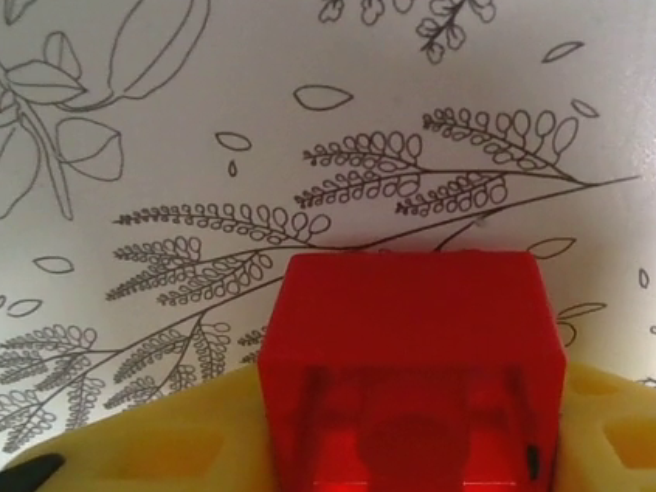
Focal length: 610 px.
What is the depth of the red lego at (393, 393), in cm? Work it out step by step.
True size ~ 3.3 cm
Edge pixels: (264, 393), (560, 393)
Apparent size = 560 - 264 = 296 px
Depth = focal length * true size / apparent size = 610 * 3.3 / 296 = 6.8 cm
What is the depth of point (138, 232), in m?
0.084
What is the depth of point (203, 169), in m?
0.079
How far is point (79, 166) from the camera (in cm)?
8.0
